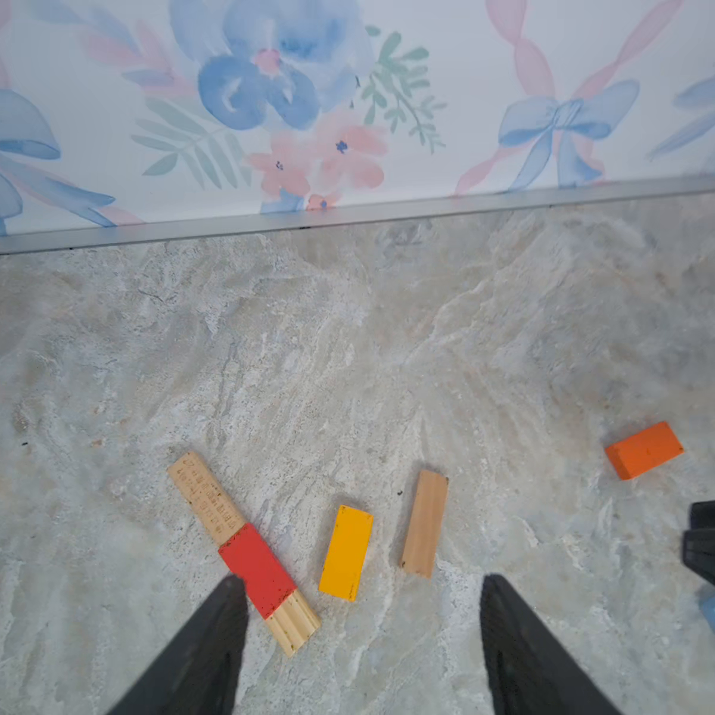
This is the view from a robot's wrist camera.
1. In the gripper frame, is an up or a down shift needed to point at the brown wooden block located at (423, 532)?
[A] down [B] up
A
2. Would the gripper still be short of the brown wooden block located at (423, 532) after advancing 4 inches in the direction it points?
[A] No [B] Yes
B
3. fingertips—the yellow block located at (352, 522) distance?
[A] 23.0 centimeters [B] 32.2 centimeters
A
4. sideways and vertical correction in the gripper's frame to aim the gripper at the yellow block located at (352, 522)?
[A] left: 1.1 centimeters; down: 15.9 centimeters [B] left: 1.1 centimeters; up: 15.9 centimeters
A
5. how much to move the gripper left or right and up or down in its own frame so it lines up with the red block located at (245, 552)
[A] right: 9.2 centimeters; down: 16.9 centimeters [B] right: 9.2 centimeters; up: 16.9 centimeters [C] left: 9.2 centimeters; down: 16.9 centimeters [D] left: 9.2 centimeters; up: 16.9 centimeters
C
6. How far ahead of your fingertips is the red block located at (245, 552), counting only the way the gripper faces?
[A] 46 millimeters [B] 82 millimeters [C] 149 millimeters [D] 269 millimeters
C
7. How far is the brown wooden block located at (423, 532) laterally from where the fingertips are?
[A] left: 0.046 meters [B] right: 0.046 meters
B
